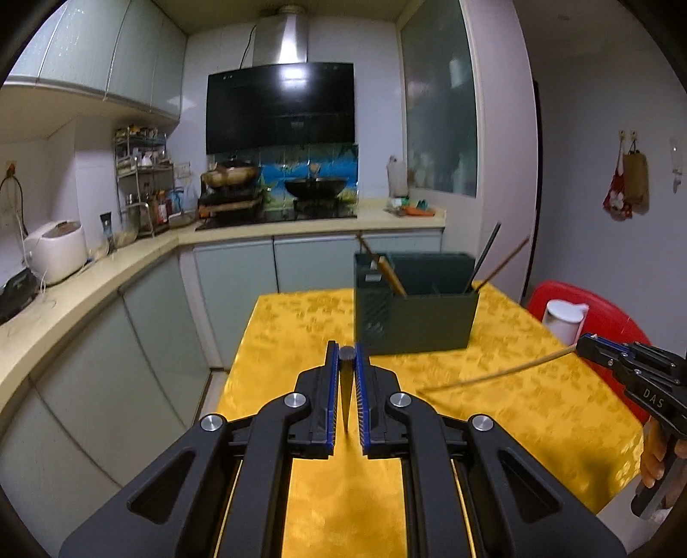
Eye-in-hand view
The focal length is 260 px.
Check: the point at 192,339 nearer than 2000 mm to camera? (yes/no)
Yes
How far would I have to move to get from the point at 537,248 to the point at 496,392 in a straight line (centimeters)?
~223.6 cm
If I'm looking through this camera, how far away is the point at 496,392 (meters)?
~0.333 m
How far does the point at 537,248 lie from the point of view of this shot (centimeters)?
~189.8 cm
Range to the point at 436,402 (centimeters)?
~33.5 cm
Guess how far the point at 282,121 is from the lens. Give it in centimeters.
~121.2 cm
